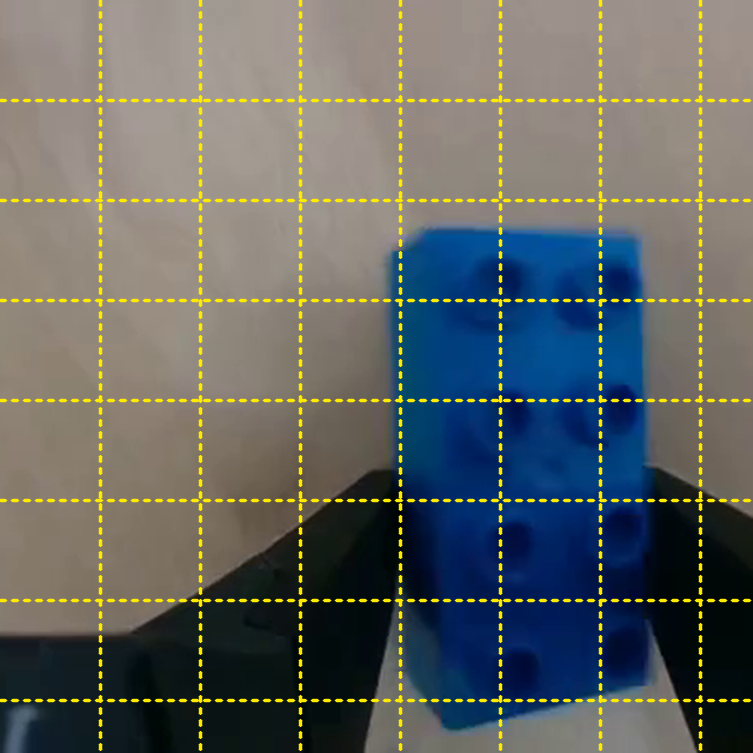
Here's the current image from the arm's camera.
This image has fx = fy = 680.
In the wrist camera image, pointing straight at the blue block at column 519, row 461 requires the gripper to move up.
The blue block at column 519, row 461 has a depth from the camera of 0.083 metres.
